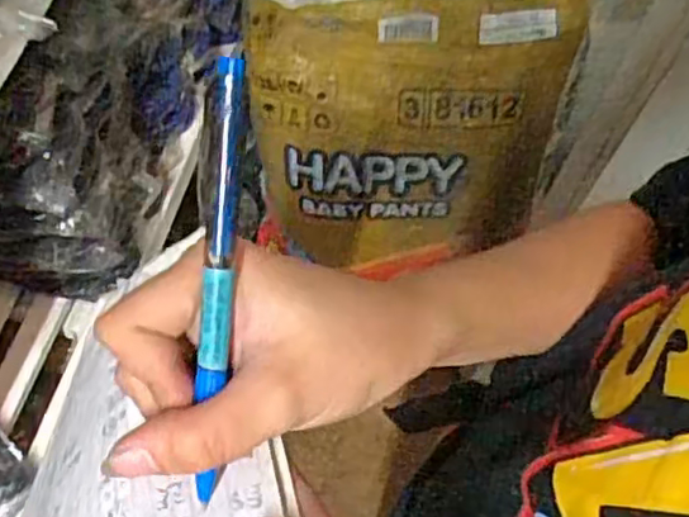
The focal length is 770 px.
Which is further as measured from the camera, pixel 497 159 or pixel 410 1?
pixel 497 159

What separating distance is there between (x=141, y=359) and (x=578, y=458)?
0.512 feet

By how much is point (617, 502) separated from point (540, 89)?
0.821 metres

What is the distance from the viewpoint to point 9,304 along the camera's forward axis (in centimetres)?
88.2

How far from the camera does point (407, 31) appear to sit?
0.969 metres

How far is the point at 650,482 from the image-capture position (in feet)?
0.794

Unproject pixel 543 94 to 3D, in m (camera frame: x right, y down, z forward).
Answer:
(0.253, -0.209, 1.003)

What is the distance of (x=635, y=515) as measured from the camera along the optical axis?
0.243 meters

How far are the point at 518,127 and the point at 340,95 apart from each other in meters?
0.240

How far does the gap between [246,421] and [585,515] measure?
4.87 inches

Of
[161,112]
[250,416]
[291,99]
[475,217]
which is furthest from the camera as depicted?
[475,217]

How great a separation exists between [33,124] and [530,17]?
0.618m

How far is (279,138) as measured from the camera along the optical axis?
106.6 cm

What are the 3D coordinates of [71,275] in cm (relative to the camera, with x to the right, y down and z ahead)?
(-29.5, 1.8, 80.9)

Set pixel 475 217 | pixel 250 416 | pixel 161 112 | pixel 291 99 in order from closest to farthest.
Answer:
pixel 250 416 → pixel 161 112 → pixel 291 99 → pixel 475 217

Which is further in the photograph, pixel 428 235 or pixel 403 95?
pixel 428 235

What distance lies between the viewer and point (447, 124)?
103.2 centimetres

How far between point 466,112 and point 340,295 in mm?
817

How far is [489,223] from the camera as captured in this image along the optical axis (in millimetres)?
1144

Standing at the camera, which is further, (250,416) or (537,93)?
(537,93)

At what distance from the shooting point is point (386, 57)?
3.262 feet

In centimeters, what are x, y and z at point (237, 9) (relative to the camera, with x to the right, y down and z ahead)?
(-13.6, -31.6, 97.1)

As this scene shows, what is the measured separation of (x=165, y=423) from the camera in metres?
0.214
